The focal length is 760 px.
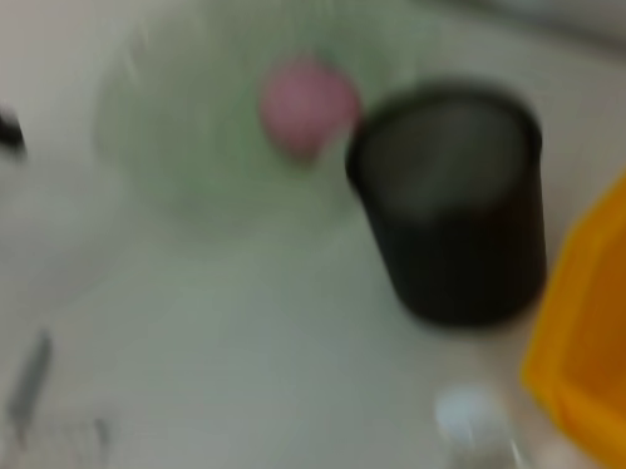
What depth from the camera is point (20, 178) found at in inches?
20.99

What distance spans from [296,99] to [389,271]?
123 millimetres

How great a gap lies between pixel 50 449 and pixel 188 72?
0.262 meters

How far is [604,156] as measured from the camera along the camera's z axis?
1.349 ft

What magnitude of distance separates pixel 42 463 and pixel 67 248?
5.50 inches

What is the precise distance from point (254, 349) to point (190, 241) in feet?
0.299

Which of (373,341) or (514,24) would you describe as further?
(514,24)

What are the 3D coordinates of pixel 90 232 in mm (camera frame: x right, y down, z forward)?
(-140, -1, 482)

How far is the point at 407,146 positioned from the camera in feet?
1.098

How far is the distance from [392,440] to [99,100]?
0.278m

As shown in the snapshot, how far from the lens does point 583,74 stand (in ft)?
1.478

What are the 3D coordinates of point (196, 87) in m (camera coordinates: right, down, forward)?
(-0.080, -0.101, 0.524)

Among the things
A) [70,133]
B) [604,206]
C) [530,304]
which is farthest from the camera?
[70,133]

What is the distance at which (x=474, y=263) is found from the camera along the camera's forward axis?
33.6 centimetres

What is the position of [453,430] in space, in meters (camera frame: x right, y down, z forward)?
(0.064, 0.089, 0.344)

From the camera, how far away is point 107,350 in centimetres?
42.3

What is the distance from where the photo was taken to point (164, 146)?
1.575ft

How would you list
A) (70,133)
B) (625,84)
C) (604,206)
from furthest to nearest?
(70,133) → (625,84) → (604,206)

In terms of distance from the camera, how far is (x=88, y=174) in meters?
0.515

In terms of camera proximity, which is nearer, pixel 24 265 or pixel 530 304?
pixel 530 304

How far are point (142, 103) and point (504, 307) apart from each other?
0.272m

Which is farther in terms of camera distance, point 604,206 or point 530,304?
point 530,304

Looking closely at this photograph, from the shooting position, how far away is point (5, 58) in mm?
633
